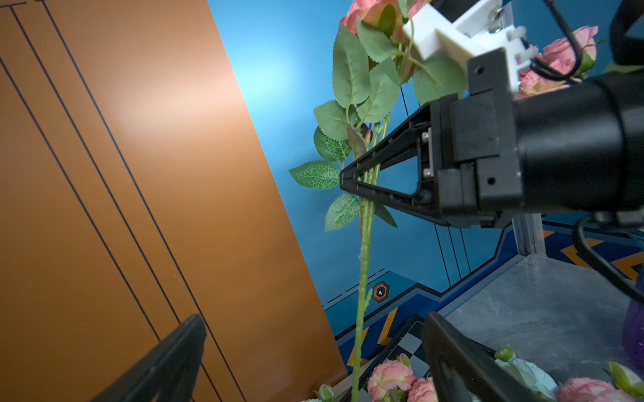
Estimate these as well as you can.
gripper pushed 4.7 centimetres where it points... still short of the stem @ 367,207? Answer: Yes
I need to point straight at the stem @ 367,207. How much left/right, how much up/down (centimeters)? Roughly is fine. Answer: Needs 4 centimetres to the right and 1 centimetre up to point at the stem @ 367,207.
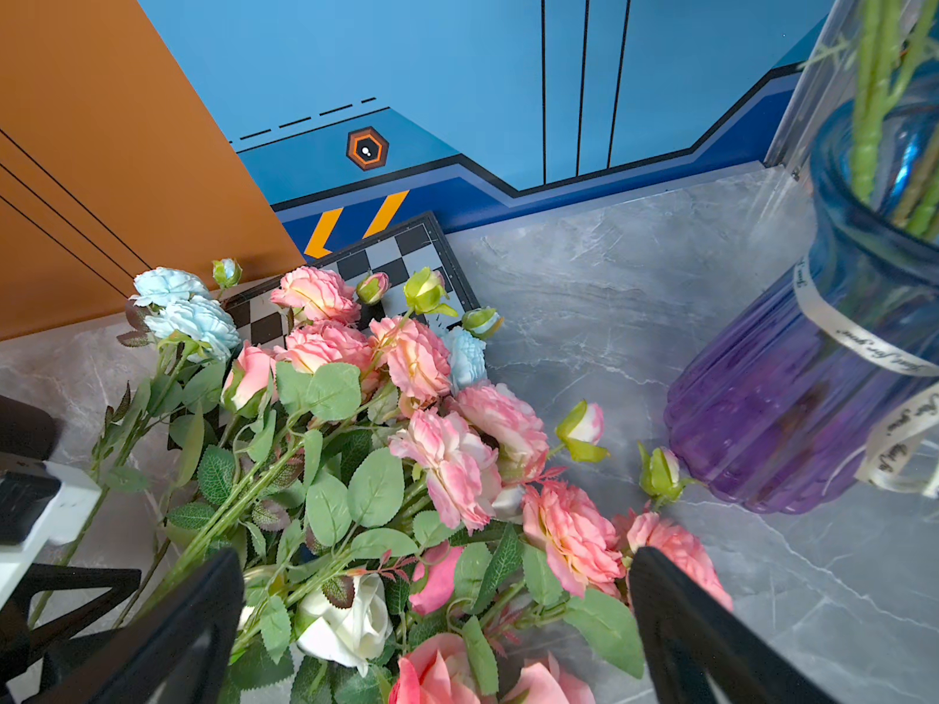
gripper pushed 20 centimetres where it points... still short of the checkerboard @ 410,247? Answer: Yes
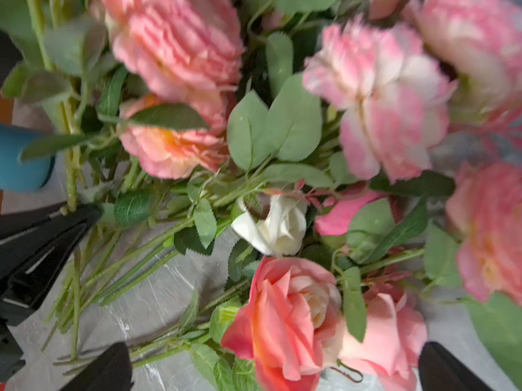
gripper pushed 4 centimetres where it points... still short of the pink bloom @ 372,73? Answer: Yes
